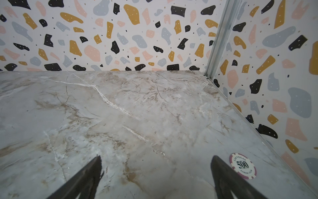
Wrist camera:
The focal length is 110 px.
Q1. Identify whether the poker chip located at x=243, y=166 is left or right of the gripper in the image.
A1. right

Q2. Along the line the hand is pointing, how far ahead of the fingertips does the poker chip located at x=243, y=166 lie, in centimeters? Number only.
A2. 6

